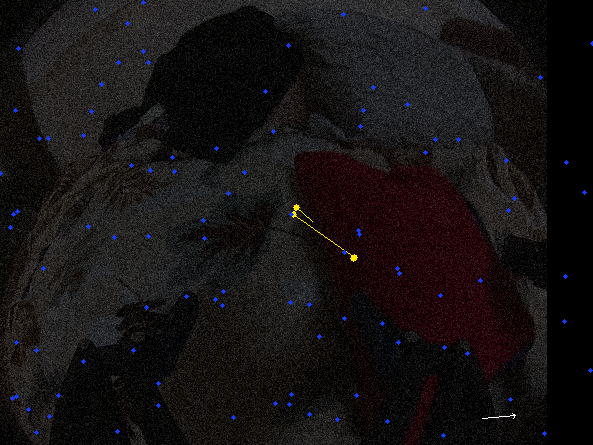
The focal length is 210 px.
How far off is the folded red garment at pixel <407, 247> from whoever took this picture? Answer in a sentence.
That's 11.5 cm.
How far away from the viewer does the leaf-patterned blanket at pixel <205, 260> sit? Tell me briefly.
Roughly 19.7 cm from the viewpoint.
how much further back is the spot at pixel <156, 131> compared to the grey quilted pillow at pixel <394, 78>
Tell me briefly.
About 12.6 cm further away.
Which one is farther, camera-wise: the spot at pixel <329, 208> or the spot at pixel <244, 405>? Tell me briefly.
the spot at pixel <329, 208>
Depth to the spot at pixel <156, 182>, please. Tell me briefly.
Around 29.5 cm.
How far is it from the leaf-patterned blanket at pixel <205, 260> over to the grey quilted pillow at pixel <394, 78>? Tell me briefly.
Roughly 41.4 cm.
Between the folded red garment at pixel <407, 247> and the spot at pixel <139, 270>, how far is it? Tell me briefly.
Roughly 24.3 cm.
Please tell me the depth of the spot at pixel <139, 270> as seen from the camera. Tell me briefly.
19.0 cm from the camera.
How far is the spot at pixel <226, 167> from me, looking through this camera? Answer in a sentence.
I'd estimate 30.4 cm.
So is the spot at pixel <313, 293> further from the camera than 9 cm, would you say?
yes
